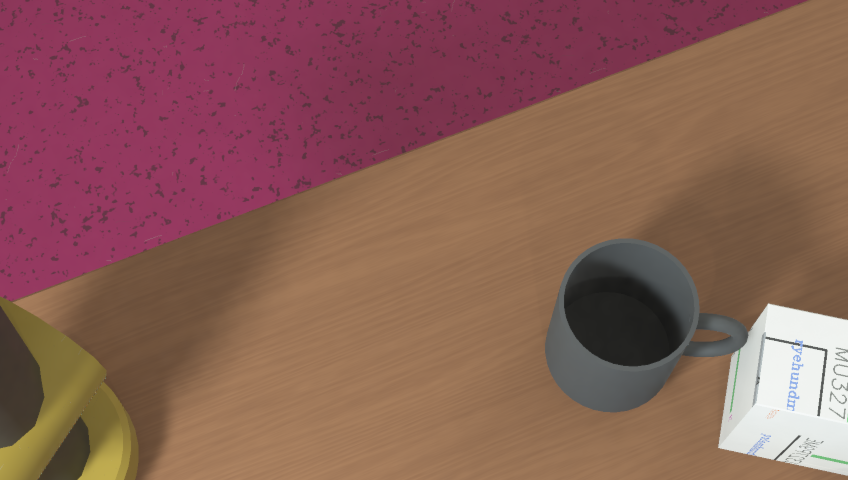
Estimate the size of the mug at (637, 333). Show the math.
Actual size ≈ 9.3 cm
Endpoints: (590, 248), (665, 381)
Size in the image = sqrt((665 - 590)^2 + (381 - 248)^2) = 153 px
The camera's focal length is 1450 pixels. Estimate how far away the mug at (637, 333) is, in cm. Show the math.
Depth = focal length * actual size / size in the image = 1450 * 9.3 / 153 = 88.1 cm
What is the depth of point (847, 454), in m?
0.86
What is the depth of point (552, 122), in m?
1.00
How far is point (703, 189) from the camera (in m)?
0.98
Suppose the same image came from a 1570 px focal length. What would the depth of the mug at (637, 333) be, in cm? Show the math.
Depth = focal length * actual size / size in the image = 1570 * 9.3 / 153 = 95.4 cm
